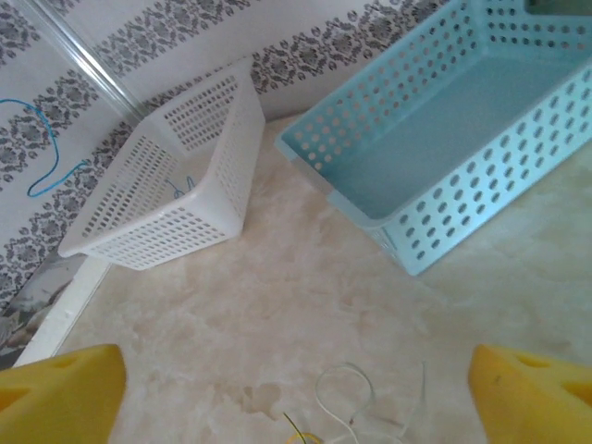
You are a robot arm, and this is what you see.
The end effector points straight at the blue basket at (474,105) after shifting 19.4 centimeters right and 1.9 centimeters up.
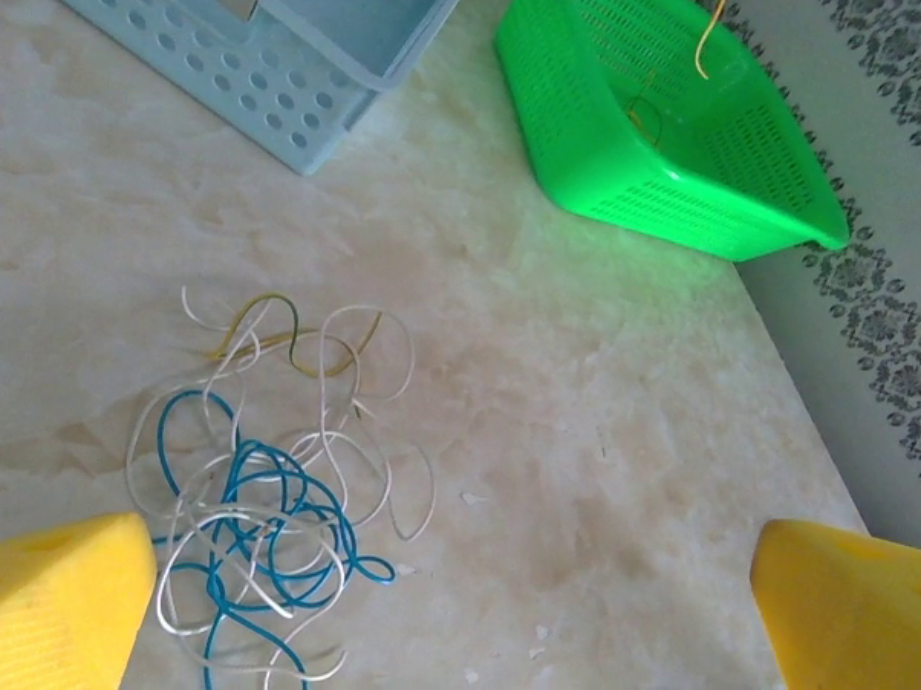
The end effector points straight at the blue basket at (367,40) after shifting 5.7 centimeters left and 6.9 centimeters up.
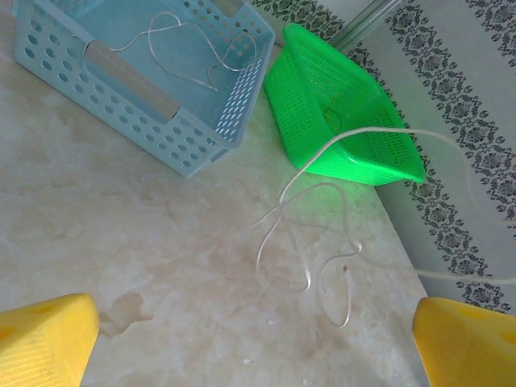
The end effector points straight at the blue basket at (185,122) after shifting 6.2 centimeters left and 0.6 centimeters up.
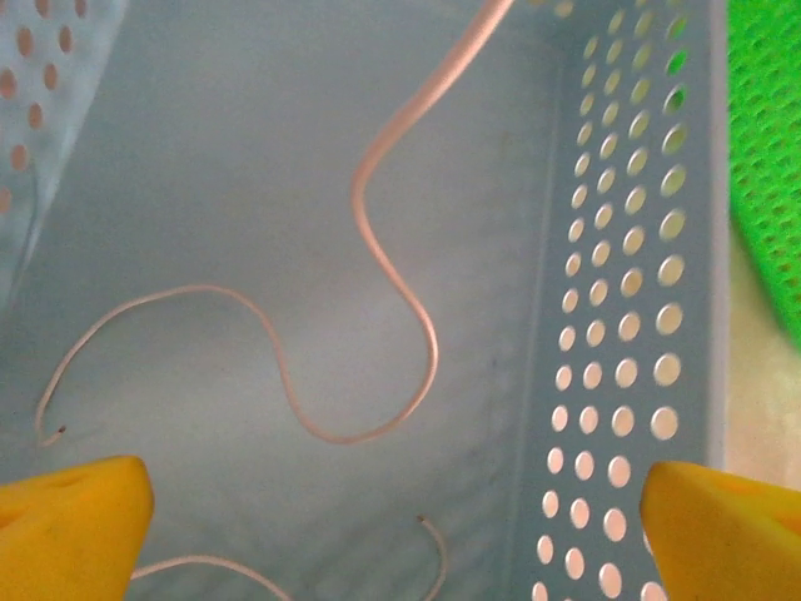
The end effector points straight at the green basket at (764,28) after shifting 14.6 centimeters right and 8.5 centimeters up.
